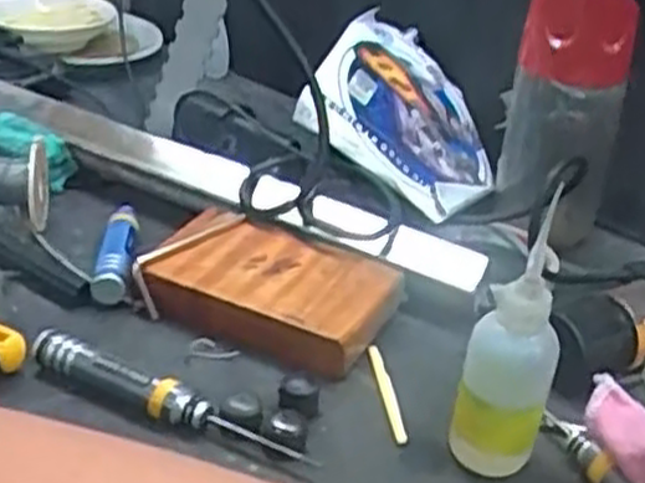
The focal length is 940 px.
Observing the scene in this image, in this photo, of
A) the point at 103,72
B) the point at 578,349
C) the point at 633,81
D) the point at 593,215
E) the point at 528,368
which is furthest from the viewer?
the point at 103,72

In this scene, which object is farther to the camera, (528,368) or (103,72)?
(103,72)

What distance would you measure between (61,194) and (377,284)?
23.4 cm

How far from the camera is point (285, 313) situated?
1.493 feet

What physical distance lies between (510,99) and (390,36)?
10.2 cm

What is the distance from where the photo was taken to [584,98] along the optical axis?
54.6cm

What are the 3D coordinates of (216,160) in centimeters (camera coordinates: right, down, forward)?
(-6.4, -4.9, 57.6)

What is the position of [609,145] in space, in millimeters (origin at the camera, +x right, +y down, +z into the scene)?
(175, -58, 566)

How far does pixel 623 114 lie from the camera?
549 millimetres

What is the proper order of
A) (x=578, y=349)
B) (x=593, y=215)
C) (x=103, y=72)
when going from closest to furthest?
(x=578, y=349)
(x=593, y=215)
(x=103, y=72)

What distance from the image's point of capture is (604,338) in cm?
45.0

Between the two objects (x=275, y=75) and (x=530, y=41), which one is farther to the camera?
(x=275, y=75)

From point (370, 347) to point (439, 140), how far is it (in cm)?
18.7

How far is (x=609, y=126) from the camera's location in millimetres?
551

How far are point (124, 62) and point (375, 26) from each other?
0.756 feet

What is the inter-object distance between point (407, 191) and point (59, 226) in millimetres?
203

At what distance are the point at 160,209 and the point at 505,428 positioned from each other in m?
0.273

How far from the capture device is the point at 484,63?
2.188 ft

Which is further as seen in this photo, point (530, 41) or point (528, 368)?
point (530, 41)

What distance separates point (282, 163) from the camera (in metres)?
0.560

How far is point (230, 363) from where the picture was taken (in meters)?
0.459

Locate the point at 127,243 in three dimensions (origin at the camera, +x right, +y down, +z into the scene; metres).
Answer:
(-0.106, 0.001, 0.515)

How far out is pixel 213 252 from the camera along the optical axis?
0.494m
